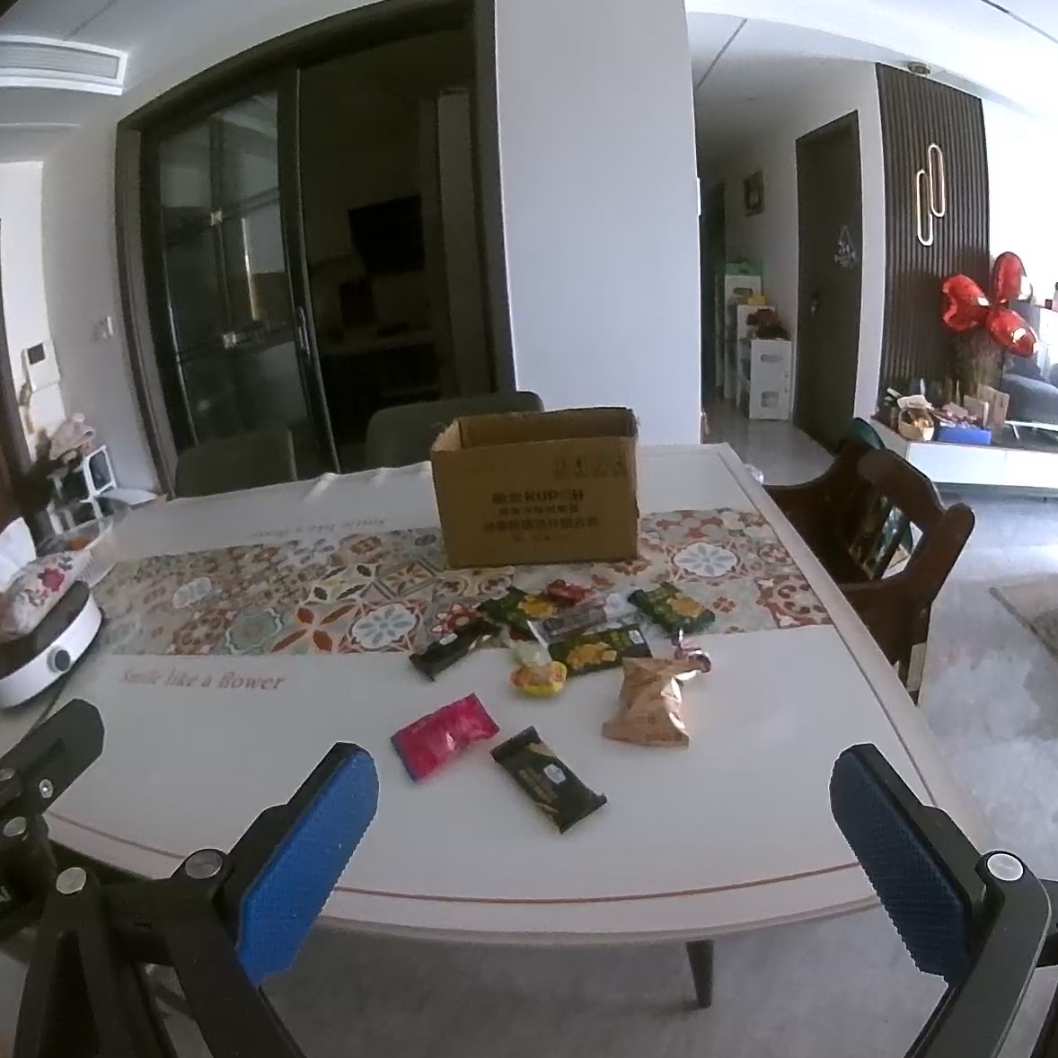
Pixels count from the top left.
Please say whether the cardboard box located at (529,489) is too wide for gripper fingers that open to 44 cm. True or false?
False
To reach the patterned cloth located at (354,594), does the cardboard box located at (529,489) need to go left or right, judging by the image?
Left
